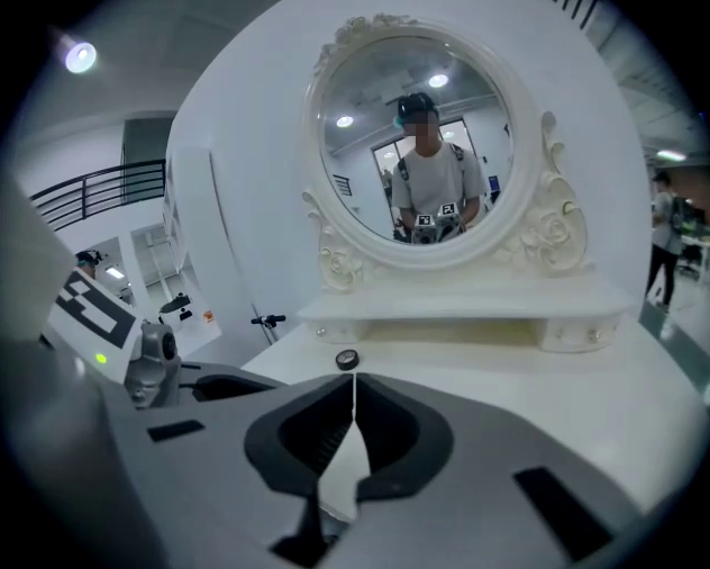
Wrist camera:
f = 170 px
Please identify which of pixel 266,241 and pixel 361,370 is nearest the camera. Format: JSON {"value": "pixel 361,370"}
Pick the nearer of pixel 214,187 and pixel 436,196. Format: JSON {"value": "pixel 436,196"}
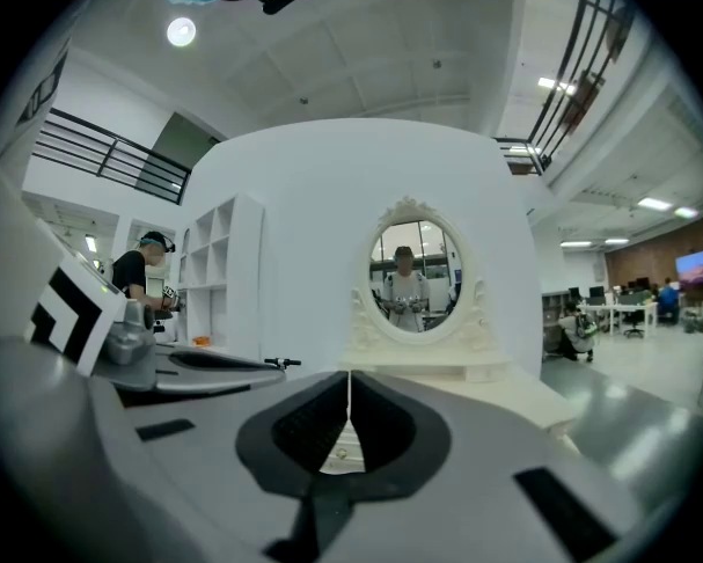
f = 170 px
Please identify which of pixel 327,134 and pixel 248,151 is nearest the camera. Format: JSON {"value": "pixel 327,134"}
